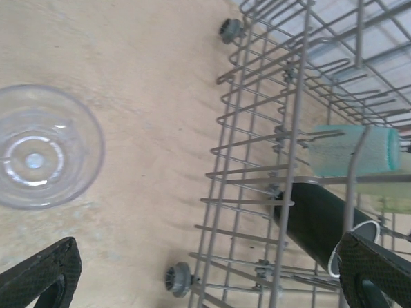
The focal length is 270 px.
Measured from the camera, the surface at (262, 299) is 36.1cm away.
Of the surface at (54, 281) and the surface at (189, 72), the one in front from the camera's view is the surface at (54, 281).
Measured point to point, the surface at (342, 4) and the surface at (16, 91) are 47.3cm apart.
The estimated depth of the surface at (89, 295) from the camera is 25.7cm.
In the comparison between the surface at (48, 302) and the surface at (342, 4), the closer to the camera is the surface at (48, 302).
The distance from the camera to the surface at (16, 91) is 24.8cm.
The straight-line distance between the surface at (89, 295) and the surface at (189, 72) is 28.1cm.
